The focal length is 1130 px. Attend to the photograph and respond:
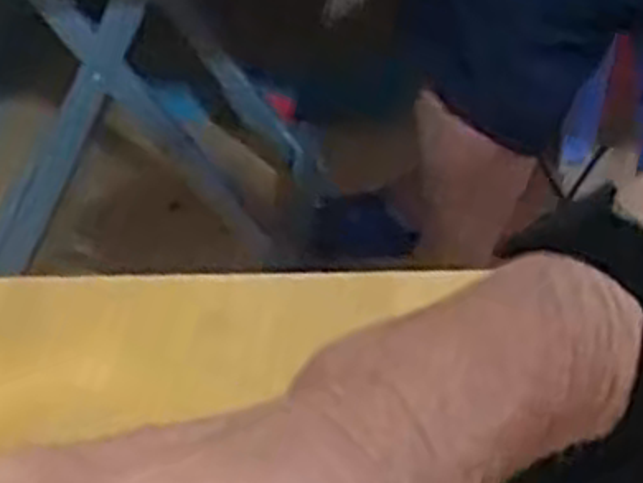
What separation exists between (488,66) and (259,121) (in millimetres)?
397

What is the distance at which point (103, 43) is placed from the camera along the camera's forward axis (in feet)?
3.182

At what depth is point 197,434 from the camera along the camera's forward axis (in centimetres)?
22.5

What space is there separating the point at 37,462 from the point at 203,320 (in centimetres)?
24.1

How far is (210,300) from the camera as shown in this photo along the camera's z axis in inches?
17.93

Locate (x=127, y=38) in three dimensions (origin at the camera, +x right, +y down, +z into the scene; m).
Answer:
(-0.154, -0.164, 0.962)

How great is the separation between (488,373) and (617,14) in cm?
66.4

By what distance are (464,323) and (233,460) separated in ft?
0.198

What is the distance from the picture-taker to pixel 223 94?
1.266 metres

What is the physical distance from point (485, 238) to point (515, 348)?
88.4 centimetres

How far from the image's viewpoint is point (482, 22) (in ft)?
2.887

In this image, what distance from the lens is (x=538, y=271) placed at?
0.269 metres

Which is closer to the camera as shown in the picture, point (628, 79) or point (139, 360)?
point (139, 360)

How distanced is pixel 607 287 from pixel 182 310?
231mm

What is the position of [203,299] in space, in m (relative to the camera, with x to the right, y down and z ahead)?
(-0.046, 0.023, 0.456)

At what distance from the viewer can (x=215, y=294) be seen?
0.458m

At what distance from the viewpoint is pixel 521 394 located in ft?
0.784

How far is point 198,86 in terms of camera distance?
125.4 cm

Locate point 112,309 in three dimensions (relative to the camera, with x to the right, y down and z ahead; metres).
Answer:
(-0.080, 0.027, 0.453)
